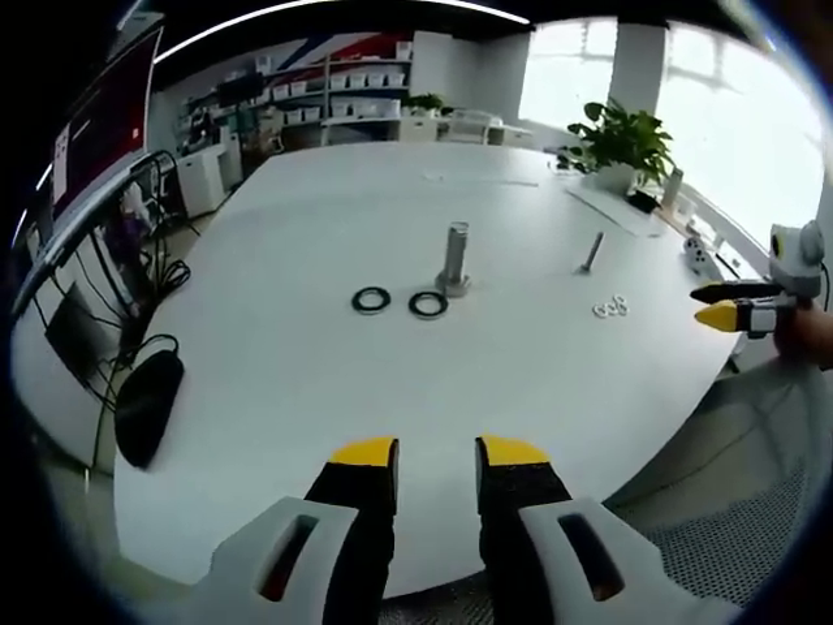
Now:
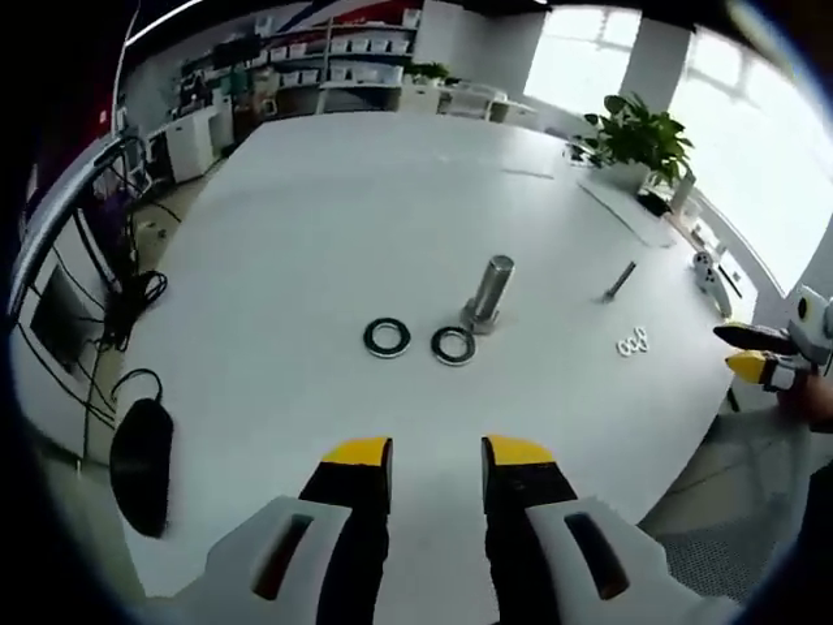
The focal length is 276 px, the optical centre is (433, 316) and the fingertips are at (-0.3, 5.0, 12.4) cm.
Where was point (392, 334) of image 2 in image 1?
[376, 297]
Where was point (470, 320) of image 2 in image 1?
[443, 285]
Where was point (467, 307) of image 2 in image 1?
[441, 275]
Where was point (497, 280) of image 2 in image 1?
[460, 244]
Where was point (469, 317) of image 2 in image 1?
[442, 282]
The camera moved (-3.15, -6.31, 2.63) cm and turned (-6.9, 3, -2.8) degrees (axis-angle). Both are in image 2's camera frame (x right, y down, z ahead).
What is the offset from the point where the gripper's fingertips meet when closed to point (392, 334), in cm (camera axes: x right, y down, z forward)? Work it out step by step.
In image 1: (376, 297)
Lens distortion: small
Corrected for the turn = (376, 297) rotated by (6.9, -3, 2.8) degrees = (362, 259)
Shift in y = 259 - 334 = -75 px
Pixels from centre = 259 - 316 = -57 px
Depth = (focal length × move down - pixels from centre × move ahead) / shift = (276 × (-6.31) - (-57) × 2.63) / (-75) = (-1741.56 - (-149.91)) / (-75) = -1591.65 / (-75) = 21.2 cm
Right of the camera = (x - centre x) × depth / focal length = (392 - 433) × 21.2 / 276 = -3.1 cm
Down from the camera = (y - centre y) × depth / focal length = (334 - 316) × 21.2 / 276 = 1.4 cm
From the fingertips = (right, down, depth) - fingertips = (-3.1, 1.4, 21.2) - (-0.3, 5.0, 12.4) = (-2.8, -3.6, 8.8) cm
Between the fingers? no
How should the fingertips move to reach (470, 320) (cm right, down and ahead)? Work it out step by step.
In image 1: (443, 285)
Lens distortion: small
Corrected for the turn = (443, 285) rotated by (6.9, -3, 2.8) degrees = (431, 251)
Shift in y = 251 - 320 = -69 px
Pixels from centre = 251 - 316 = -65 px
Depth = (focal length × move down - pixels from centre × move ahead) / shift = (276 × (-6.31) - (-65) × 2.63) / (-69) = (-1741.56 - (-170.95)) / (-69) = -1570.61 / (-69) = 22.8 cm
Right of the camera = (x - centre x) × depth / focal length = (470 - 433) × 22.8 / 276 = 3.1 cm
Down from the camera = (y - centre y) × depth / focal length = (320 - 316) × 22.8 / 276 = 0.3 cm
From the fingertips = (right, down, depth) - fingertips = (3.1, 0.3, 22.8) - (-0.3, 5.0, 12.4) = (3.4, -4.7, 10.4) cm
Between the fingers? no
